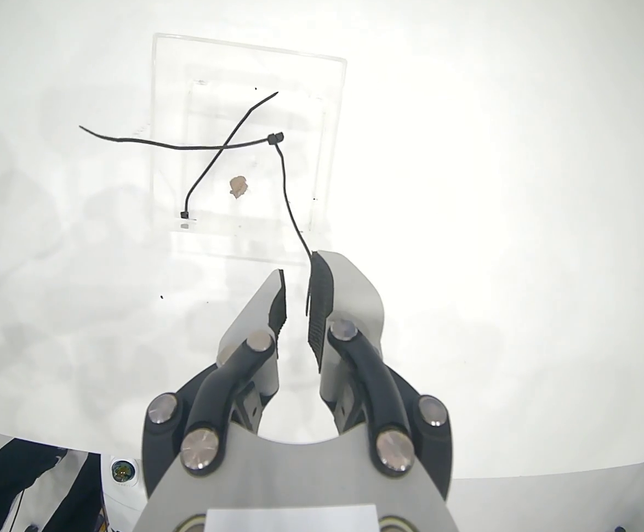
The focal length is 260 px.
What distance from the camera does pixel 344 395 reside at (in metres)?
0.08

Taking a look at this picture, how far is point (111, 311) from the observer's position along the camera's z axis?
183 millimetres

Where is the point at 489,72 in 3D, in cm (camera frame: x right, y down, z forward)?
(12.4, -14.2, 19.1)

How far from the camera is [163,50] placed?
15.4cm

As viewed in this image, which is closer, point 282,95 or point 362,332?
point 362,332

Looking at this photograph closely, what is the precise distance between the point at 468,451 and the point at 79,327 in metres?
0.36

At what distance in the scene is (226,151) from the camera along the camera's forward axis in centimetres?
17.3

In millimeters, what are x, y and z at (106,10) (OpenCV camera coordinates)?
(-137, -165, 143)

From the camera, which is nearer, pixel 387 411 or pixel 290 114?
pixel 387 411

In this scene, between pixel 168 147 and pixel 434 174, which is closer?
pixel 168 147

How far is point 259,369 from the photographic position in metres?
0.08

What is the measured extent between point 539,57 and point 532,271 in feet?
0.56

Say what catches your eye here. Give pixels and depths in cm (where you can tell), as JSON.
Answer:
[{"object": "small pinkish-brown scrap", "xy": [238, 186], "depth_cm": 17.9}, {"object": "thin black zip tie", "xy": [284, 180]}, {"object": "clear plate", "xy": [325, 131]}]

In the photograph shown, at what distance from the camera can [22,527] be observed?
78.2cm

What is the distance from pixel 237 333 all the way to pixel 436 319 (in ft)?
0.61

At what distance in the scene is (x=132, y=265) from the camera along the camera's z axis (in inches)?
7.01

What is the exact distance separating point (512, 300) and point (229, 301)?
23.6 cm

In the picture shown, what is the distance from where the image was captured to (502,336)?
0.24m
